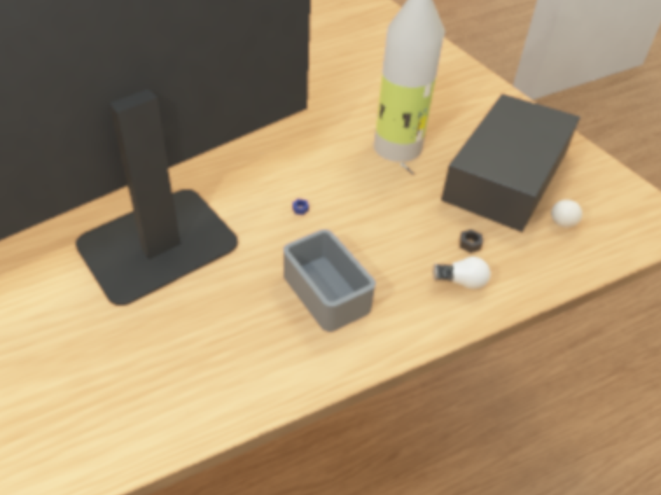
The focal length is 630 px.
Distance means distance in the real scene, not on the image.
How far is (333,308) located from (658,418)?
42.42 inches

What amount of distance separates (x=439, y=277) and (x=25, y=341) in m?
0.58

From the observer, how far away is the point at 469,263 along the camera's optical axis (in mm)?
921

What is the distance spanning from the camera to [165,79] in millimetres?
783

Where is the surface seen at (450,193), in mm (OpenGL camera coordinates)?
(191, 89, -1048)

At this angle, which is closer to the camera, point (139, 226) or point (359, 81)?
point (139, 226)

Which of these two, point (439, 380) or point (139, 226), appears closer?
point (139, 226)

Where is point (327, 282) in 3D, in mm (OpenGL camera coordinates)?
(-5, -50, -933)

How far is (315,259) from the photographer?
960 millimetres

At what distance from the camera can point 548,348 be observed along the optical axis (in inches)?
66.28

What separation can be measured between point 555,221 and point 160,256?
24.05 inches

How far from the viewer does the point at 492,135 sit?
1068mm

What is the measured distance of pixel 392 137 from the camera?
109.9 centimetres

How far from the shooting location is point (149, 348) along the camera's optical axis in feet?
2.75

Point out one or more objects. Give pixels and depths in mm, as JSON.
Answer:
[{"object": "box", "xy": [509, 161], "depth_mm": 1023}, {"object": "bulb", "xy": [464, 273], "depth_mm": 918}, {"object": "monitor", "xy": [79, 70], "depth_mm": 696}, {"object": "bin", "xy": [331, 280], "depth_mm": 936}]

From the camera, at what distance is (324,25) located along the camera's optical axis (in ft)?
4.83

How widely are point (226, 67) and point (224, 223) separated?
262 mm

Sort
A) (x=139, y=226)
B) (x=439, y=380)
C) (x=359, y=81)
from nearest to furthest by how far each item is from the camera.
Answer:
(x=139, y=226)
(x=359, y=81)
(x=439, y=380)
